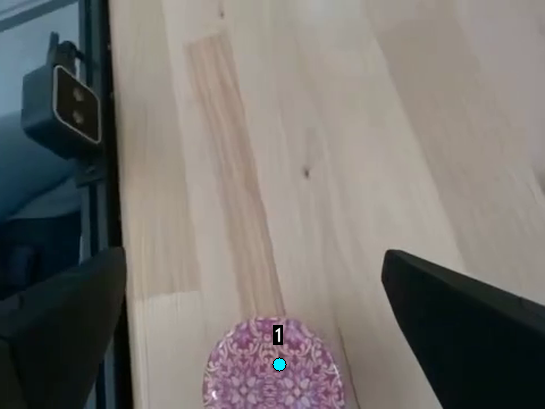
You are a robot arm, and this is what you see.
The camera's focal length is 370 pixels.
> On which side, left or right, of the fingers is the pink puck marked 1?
Right.
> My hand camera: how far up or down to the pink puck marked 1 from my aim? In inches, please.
2.4 inches down.
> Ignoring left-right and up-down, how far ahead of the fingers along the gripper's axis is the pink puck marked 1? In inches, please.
About 0.9 inches.
